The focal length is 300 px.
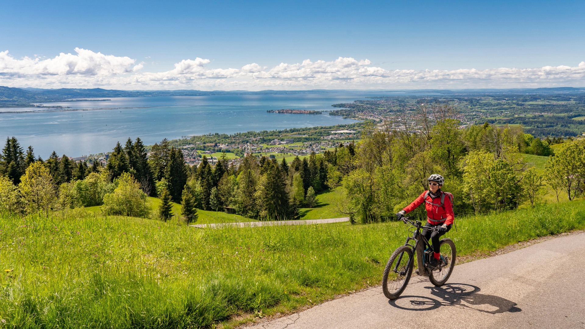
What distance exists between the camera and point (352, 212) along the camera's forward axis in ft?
114

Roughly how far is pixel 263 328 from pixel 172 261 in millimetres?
3040

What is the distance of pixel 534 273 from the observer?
6.42m

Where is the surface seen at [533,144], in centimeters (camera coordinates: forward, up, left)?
(6712, 440, -5389)

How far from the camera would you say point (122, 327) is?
3.86m

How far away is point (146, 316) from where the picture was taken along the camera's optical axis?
13.0 ft

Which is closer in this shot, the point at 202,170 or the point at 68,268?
the point at 68,268

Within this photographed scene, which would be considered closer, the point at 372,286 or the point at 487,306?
the point at 487,306

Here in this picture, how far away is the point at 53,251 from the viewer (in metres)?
6.22

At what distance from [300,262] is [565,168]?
30.1 meters

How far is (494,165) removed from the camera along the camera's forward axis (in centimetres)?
2283

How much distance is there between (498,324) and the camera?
451 centimetres

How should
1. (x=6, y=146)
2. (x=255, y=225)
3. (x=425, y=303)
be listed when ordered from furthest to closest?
(x=6, y=146), (x=255, y=225), (x=425, y=303)

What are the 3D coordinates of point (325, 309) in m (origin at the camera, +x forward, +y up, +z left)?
(4.93, -2.39, -0.54)

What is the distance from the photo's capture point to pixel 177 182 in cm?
6931

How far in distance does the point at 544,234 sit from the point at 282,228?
341 inches

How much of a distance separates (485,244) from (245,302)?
7.15 metres

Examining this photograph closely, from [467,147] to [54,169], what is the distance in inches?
3085

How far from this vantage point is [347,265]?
652cm

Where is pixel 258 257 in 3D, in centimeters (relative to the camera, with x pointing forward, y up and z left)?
(658, -205, 74)

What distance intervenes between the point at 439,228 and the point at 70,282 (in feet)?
20.4

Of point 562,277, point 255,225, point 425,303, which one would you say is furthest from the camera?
point 255,225

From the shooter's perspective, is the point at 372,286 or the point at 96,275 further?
the point at 372,286
